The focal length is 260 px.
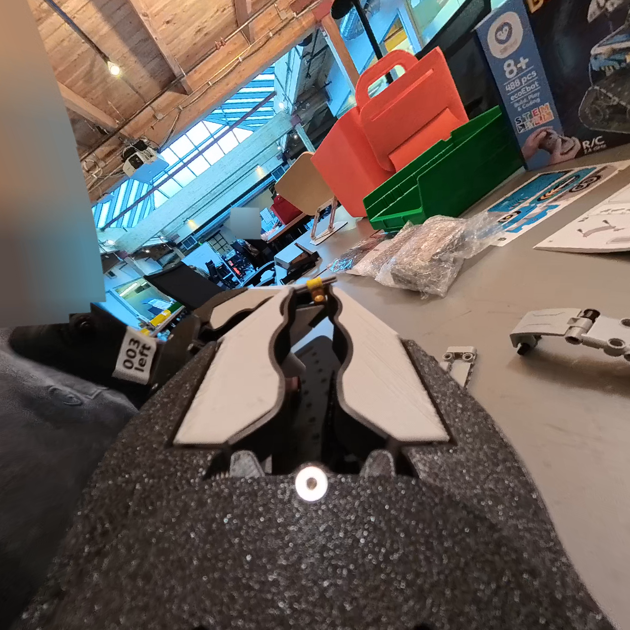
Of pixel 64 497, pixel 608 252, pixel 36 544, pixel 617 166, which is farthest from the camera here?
pixel 617 166

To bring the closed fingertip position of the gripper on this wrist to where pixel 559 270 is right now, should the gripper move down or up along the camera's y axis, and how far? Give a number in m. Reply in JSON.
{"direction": "up", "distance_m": 0.025}

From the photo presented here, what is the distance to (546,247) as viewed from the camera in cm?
27.1

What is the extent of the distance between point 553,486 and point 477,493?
126 mm

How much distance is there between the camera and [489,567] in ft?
0.135

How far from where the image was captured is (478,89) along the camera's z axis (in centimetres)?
95.1

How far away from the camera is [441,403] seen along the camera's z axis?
2.83 inches

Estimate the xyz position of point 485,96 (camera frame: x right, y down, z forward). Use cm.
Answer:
(60.0, -76.9, 93.1)

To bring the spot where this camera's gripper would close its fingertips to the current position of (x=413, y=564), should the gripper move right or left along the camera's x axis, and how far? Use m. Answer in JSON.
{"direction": "right", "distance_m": 0.016}

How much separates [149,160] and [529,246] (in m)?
5.081

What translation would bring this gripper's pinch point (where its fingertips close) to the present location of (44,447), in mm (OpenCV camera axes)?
(-180, 103, 24)

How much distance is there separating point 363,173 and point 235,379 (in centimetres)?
73.9

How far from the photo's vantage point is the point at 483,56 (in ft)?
1.251

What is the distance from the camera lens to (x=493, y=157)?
1.502 feet

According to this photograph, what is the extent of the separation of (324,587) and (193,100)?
19.118 feet

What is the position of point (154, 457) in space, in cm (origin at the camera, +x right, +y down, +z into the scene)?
(-3.6, 3.2, 6.0)

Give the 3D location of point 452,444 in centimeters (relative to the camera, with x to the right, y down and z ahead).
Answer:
(3.2, 3.1, 6.2)

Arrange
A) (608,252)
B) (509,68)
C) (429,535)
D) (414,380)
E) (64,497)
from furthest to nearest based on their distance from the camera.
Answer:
(509,68), (608,252), (64,497), (414,380), (429,535)

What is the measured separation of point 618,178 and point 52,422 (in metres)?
0.579

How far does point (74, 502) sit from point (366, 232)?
78.9 centimetres

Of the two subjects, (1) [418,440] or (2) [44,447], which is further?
(2) [44,447]

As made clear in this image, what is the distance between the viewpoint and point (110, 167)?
13.469 feet

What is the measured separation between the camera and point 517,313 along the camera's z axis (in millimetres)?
229

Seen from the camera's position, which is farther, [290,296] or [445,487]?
[290,296]

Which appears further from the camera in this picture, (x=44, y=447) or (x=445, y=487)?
(x=44, y=447)

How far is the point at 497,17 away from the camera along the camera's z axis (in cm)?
34.1

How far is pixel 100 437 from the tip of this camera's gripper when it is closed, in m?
0.202
